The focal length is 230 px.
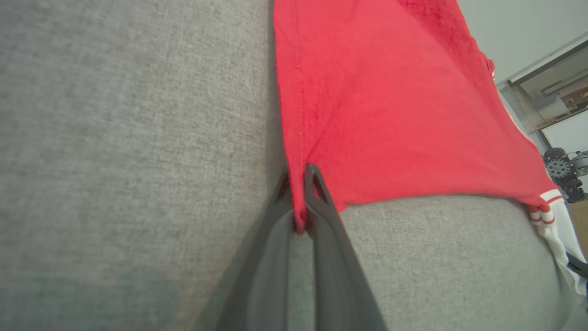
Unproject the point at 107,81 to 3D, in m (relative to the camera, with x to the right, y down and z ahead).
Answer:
(-0.059, -0.024, 0.069)

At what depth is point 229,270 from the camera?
7.1 centimetres

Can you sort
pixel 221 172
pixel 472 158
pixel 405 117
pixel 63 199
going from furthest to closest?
pixel 472 158 → pixel 405 117 → pixel 221 172 → pixel 63 199

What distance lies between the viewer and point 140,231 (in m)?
0.062

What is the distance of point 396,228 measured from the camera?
0.374 feet

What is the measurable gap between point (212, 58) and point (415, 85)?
0.501 ft

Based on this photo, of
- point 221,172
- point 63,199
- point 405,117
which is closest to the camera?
point 63,199

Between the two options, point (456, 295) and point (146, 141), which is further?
point (456, 295)

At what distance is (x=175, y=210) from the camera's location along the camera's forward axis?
68mm

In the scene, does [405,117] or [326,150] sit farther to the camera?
[405,117]

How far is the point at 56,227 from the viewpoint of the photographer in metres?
0.053

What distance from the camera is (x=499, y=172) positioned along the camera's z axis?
0.205m

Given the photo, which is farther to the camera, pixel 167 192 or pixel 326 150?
pixel 326 150

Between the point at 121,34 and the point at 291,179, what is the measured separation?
8.0cm

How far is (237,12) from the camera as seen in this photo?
0.109 m

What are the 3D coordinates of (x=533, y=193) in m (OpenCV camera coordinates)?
(0.258, 0.038, 0.229)

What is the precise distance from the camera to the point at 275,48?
110 millimetres

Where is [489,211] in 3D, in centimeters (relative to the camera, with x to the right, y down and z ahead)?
(15.8, 4.3, 17.6)

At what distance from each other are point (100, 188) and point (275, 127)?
0.062 m

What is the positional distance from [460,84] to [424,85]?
76 millimetres

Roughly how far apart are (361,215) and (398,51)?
0.145m

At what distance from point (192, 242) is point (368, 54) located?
0.155 m

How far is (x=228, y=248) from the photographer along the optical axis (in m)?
0.073
